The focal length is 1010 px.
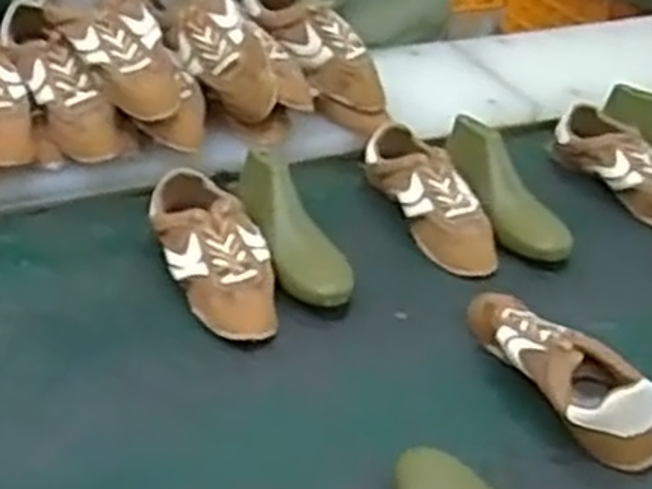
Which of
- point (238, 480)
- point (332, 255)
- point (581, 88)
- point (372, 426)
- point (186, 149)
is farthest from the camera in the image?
point (581, 88)

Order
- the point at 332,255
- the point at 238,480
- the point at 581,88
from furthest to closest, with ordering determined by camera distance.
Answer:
the point at 581,88, the point at 332,255, the point at 238,480

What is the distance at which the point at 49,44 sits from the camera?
3.931ft

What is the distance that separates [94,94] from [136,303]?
285 mm

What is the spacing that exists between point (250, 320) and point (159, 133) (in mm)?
303

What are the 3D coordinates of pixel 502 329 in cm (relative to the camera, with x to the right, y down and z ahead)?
(17.4, 8.3, 100.2)

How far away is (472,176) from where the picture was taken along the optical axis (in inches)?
49.04

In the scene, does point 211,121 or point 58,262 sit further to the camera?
point 211,121

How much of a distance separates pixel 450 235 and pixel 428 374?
0.731ft

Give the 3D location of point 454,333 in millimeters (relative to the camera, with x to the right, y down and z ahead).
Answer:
(135, 94, 1070)

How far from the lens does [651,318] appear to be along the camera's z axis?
3.672ft

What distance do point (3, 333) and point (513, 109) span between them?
2.621 feet

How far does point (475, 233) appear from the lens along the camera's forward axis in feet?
3.858

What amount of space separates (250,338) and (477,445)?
247 mm

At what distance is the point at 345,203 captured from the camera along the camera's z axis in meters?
1.269

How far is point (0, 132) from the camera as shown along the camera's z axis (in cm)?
113.7

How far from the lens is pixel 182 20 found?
125.5cm

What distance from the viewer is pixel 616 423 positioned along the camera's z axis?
34.99 inches

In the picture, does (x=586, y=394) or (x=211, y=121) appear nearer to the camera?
(x=586, y=394)

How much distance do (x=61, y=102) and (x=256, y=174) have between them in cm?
24.9

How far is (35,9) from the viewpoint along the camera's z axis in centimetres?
124.8

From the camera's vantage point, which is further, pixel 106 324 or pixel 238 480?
pixel 106 324

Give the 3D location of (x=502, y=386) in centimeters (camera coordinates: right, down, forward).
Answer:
(17.3, 13.9, 99.9)
